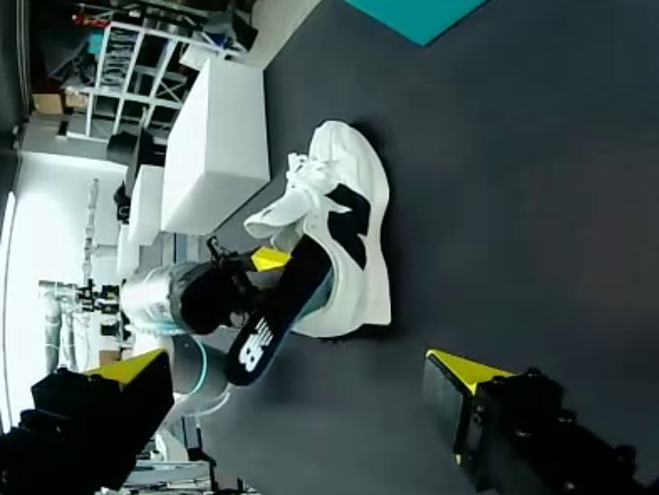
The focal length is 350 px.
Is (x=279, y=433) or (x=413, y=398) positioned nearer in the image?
(x=413, y=398)

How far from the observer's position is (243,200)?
76.6cm

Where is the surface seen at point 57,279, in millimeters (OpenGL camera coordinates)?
(-3498, -472, -3573)

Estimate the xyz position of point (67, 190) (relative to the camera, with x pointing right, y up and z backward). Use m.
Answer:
(-3.585, 0.748, -3.833)

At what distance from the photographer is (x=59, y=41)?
2216 mm

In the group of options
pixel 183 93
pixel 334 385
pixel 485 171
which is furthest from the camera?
pixel 183 93

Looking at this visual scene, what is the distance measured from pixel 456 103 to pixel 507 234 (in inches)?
6.21

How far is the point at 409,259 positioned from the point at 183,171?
0.572 metres

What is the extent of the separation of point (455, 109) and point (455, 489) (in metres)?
0.425

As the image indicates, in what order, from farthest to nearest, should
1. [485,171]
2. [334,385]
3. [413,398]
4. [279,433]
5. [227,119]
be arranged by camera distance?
[227,119]
[279,433]
[334,385]
[413,398]
[485,171]

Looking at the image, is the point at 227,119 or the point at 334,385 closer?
the point at 334,385

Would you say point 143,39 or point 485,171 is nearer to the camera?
point 485,171

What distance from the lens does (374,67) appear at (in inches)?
18.32

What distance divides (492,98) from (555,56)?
3.45 inches

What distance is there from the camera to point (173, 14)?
261.5cm

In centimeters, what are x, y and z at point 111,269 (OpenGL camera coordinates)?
(-267.0, -30.3, -374.6)

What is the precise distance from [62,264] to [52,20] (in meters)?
3.034

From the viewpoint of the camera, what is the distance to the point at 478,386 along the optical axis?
78mm

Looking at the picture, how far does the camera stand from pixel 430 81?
0.386 meters

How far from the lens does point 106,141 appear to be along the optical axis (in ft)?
13.744

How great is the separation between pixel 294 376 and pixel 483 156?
1.485ft

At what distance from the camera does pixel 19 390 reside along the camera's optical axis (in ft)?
9.592

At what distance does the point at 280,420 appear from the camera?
0.599 m
